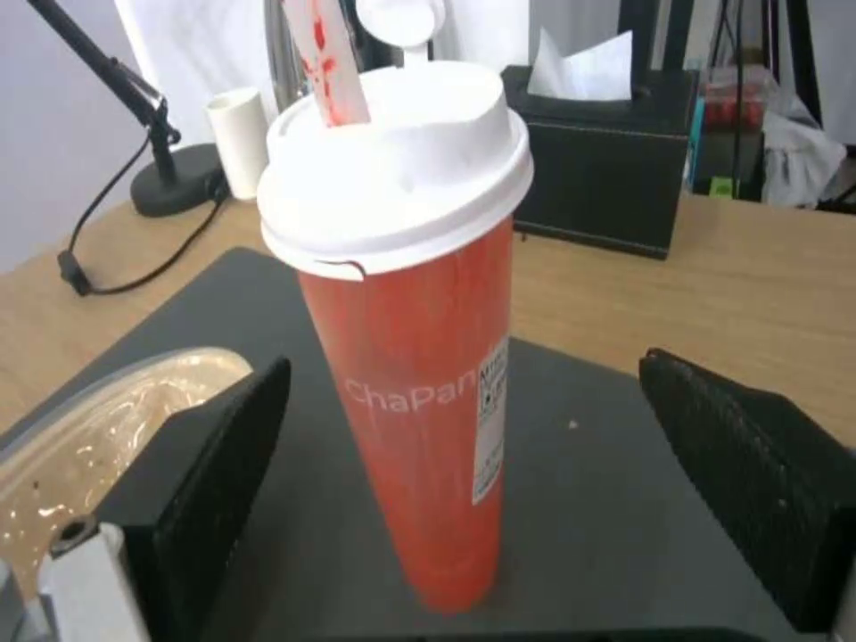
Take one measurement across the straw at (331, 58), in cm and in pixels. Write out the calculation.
True span ≈ 1.1 cm
Edge pixels: (305, 66), (352, 53)
Apparent span = √((352 - 305)² + (66 - 53)²) = 49 px
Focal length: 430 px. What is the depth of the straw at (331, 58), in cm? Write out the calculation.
Distance from the camera = focal length · true span / apparent span = 430 · 1.1 / 49 = 9.7 cm
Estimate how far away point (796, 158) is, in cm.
141.6
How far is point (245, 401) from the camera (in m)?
0.097
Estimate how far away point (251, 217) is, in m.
0.558
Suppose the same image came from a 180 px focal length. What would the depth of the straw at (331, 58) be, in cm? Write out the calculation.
Distance from the camera = focal length · true span / apparent span = 180 · 1.1 / 49 = 4.0 cm
